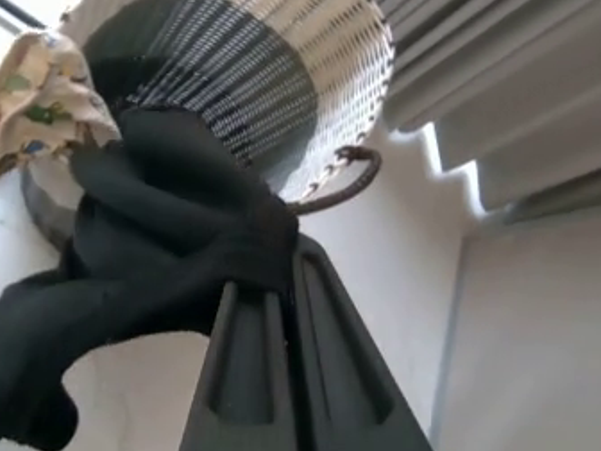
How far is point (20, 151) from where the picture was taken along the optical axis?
468 mm

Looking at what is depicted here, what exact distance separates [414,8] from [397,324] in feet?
1.958

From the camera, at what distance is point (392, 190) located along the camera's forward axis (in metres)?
1.285

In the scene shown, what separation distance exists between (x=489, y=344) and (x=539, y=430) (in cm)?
20.2

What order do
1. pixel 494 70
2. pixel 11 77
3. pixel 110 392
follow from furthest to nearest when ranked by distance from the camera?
pixel 494 70
pixel 110 392
pixel 11 77

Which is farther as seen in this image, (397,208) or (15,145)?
(397,208)

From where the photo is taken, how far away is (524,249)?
4.196ft

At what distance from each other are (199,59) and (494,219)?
826 millimetres

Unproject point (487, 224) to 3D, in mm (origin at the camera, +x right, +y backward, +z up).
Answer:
(418, -1376, 0)

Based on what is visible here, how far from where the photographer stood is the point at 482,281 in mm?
1312

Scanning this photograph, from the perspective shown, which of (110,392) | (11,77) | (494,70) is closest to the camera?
(11,77)

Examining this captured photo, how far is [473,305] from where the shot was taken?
1.298 m

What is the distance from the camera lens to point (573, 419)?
104.5 centimetres

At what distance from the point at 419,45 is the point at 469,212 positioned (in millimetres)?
445

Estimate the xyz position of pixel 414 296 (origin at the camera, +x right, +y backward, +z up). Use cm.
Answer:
(23.2, -124.0, -14.9)

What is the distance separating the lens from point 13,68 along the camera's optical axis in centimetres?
44.2

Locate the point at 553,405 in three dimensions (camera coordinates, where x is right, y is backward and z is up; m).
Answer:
(0.450, -1.077, -0.324)

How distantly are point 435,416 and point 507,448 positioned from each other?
15.7cm

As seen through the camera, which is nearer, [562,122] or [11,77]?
[11,77]

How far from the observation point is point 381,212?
1250 millimetres

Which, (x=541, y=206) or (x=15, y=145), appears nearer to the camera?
(x=15, y=145)

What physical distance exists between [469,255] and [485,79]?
40.0 cm

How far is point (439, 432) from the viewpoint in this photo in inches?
47.31
